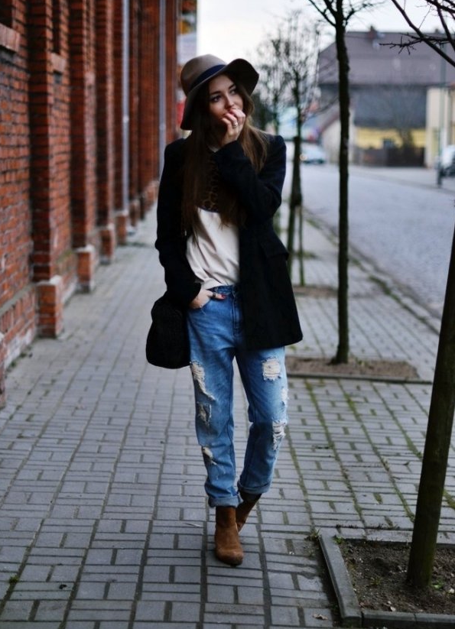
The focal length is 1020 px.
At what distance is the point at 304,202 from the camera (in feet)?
105

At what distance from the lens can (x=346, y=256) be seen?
26.5ft

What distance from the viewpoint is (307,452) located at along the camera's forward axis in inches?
233

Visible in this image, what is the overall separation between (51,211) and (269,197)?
209 inches

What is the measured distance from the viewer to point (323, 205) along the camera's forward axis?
30.5 metres

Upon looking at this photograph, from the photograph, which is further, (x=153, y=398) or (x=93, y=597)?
(x=153, y=398)

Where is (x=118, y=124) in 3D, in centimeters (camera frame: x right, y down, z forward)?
(-174, -302, 1622)

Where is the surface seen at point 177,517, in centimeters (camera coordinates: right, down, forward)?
(-23, 95, 480)

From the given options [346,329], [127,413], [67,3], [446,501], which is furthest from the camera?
[67,3]

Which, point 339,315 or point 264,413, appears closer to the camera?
point 264,413

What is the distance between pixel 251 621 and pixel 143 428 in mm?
2693

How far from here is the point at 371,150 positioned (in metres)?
78.1

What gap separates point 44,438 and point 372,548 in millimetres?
2320

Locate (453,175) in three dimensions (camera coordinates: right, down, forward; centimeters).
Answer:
(1104, -681, 4991)

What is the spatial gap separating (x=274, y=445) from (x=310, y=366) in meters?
3.91

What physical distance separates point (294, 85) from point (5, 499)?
8.79 meters

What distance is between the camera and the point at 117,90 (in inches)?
640

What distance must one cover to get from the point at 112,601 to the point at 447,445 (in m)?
1.42

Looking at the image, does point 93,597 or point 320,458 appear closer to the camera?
point 93,597

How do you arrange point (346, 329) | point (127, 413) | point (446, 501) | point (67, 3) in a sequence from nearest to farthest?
point (446, 501), point (127, 413), point (346, 329), point (67, 3)

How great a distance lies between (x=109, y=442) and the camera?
236 inches

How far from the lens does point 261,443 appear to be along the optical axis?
4.25 m

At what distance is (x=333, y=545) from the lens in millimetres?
4398
